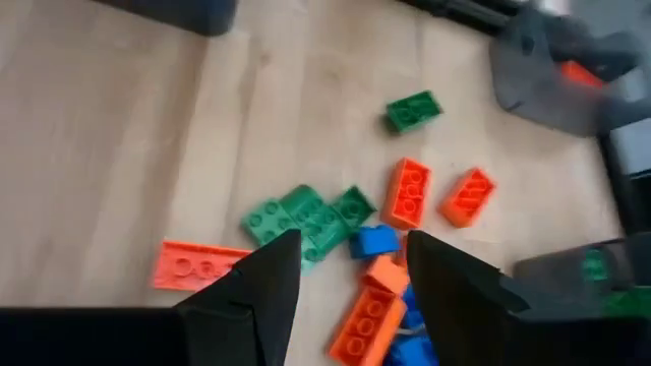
1. Based on the image, should the gripper go right or left to line up with the small blue block at (374, 241)?
right
2. Do the gripper's fingertips sit within 30 cm of the orange block at (364, 323), measured in a straight line? Reply YES or NO.
YES
3. In this photo, would you say the orange block at (364, 323) is down or up from the small blue block at (374, 241)?
down
